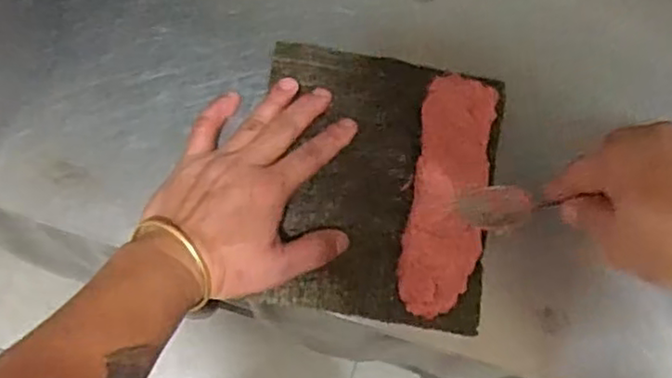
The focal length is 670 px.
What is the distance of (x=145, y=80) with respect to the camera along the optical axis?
1.743ft

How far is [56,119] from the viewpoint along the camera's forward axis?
0.534 m

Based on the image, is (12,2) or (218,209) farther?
(12,2)

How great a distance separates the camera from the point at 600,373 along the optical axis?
47.8 centimetres

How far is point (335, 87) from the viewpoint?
519 mm

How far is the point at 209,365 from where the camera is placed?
124.4cm

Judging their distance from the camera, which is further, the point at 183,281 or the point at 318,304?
the point at 318,304

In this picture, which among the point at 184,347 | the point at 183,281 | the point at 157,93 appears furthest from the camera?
the point at 184,347

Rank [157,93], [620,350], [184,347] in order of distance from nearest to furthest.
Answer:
[620,350] → [157,93] → [184,347]

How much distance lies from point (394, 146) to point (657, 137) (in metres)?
0.201

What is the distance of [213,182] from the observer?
0.465 meters

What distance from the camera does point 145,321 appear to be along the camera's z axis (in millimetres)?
394

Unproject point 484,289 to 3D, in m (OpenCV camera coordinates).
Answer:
(0.110, 0.074, 0.486)

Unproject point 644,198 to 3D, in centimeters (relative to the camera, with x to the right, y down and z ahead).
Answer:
(16.1, 0.5, 34.0)

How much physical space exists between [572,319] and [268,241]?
22.9 cm

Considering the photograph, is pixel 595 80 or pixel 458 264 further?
pixel 595 80

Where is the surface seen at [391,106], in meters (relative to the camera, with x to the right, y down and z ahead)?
(0.043, -0.064, 0.517)

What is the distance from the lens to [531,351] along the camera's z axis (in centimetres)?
47.8

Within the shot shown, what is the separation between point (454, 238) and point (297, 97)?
15.8 centimetres

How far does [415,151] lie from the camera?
0.506 m

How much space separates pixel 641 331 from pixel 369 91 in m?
0.271

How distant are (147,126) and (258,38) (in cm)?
11.3

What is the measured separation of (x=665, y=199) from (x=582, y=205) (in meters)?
0.069
